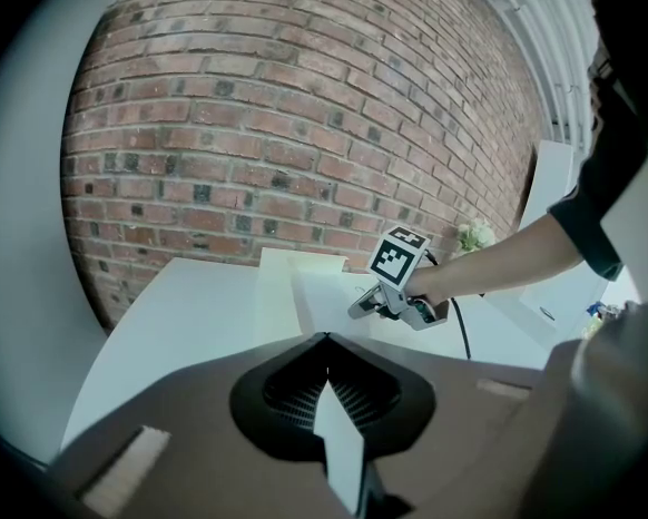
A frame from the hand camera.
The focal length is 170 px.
From the camera, how far is the point at 189,232? [centimeters]
34.9 cm.
Is the camera closer to the point at 441,268 than to the point at 270,125? (Y/N)
Y.
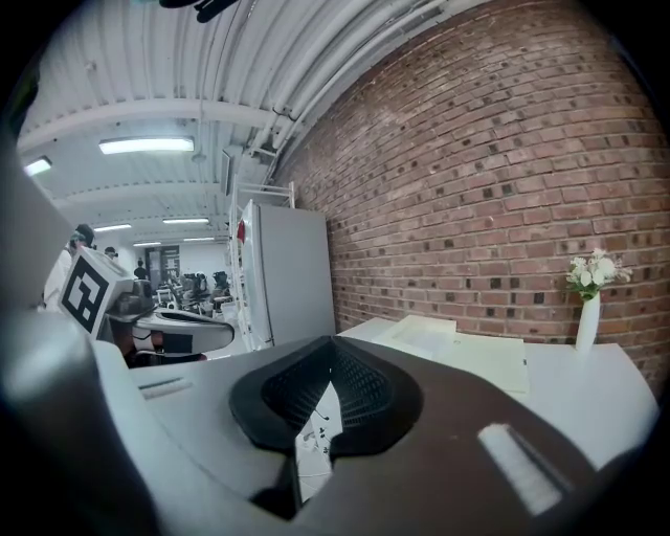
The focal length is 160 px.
From the camera, how far is the point at 203,310? [centimeters]
263.2 cm.
Is the camera closer to the point at 340,126 than to the point at 441,203? (Y/N)
N.
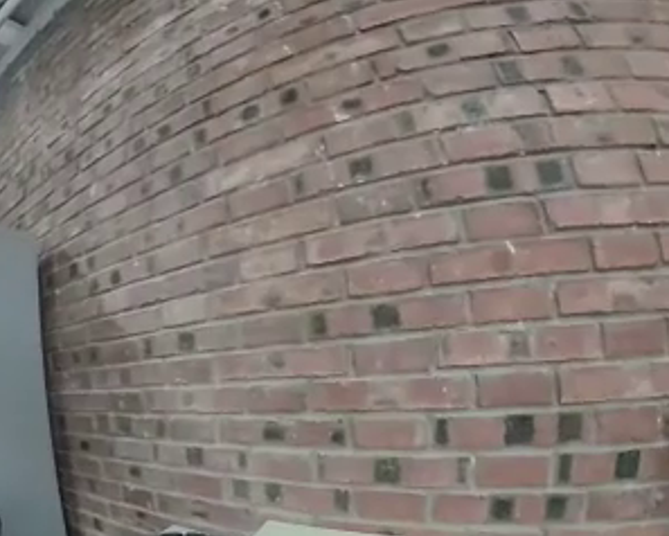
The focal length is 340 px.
From the camera, how far is the point at 424,111? [centimeters]
59.7 cm.
